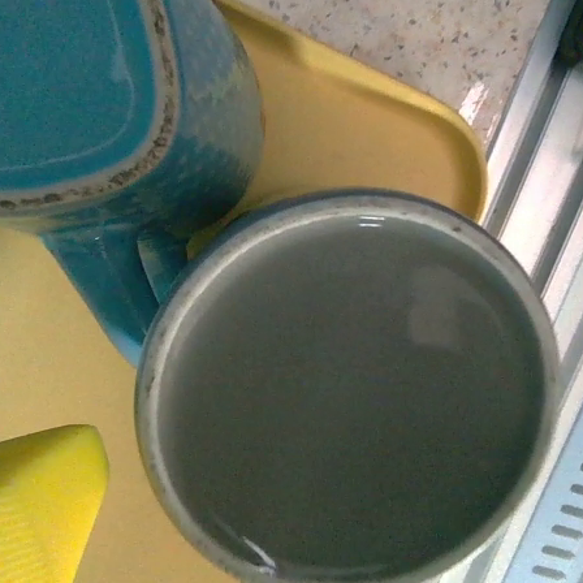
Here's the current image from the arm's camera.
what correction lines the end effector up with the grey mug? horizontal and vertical left by 0.1 cm; up by 1.6 cm
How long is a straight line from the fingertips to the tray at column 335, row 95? 13.6 cm
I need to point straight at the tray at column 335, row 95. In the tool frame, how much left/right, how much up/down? left by 0.8 cm; up by 4.5 cm
